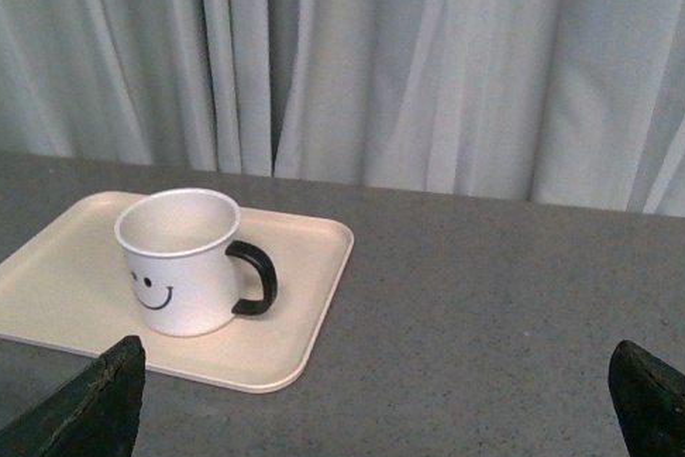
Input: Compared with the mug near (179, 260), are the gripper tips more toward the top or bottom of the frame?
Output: The gripper tips are closer to the bottom edge than the mug near (179, 260).
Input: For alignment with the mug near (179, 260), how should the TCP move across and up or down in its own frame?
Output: Move 0.113 metres left and 0.140 metres down.
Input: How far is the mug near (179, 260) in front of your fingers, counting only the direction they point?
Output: Looks like 0.245 metres.
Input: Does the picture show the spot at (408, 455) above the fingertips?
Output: No.
